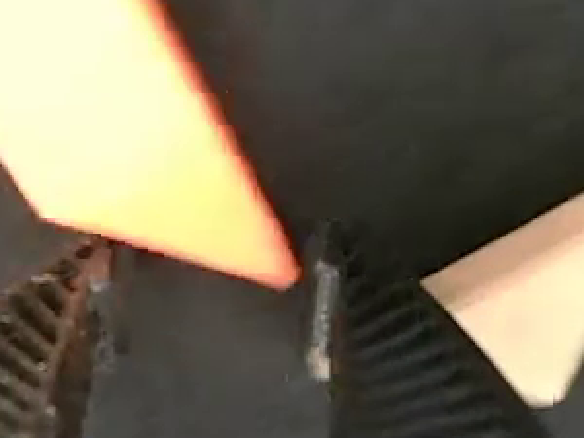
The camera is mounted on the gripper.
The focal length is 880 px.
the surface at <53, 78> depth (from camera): 10.5 cm
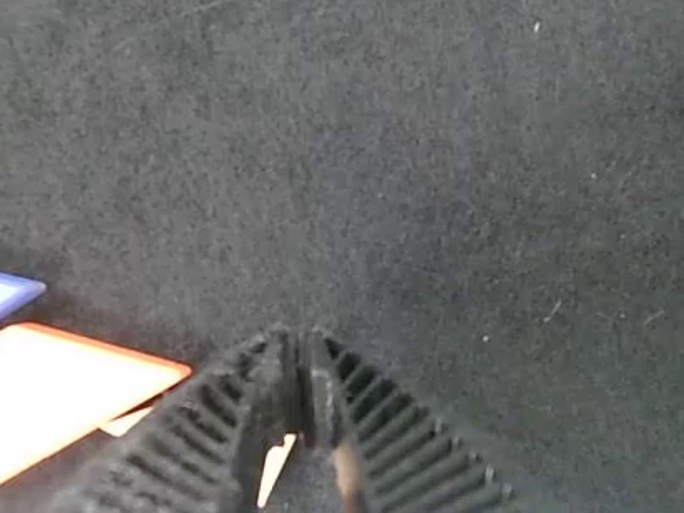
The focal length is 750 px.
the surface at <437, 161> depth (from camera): 15.0 cm
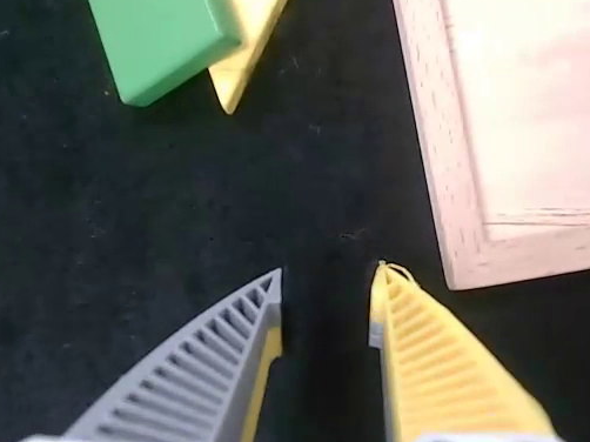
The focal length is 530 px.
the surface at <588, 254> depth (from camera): 12.5 cm
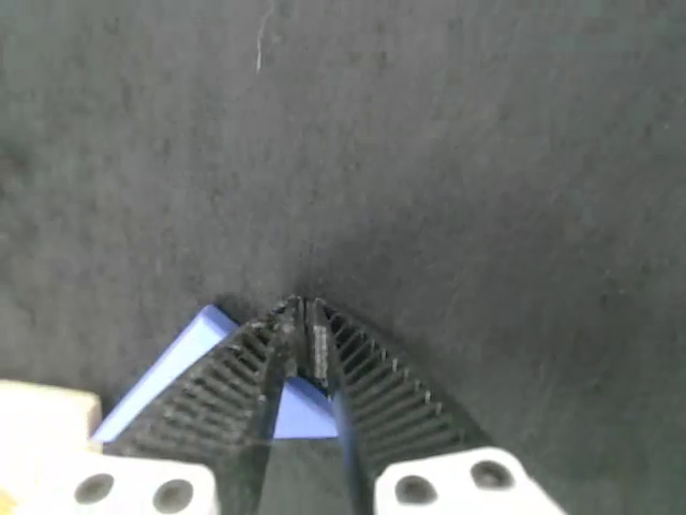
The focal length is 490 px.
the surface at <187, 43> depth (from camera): 10.3 cm
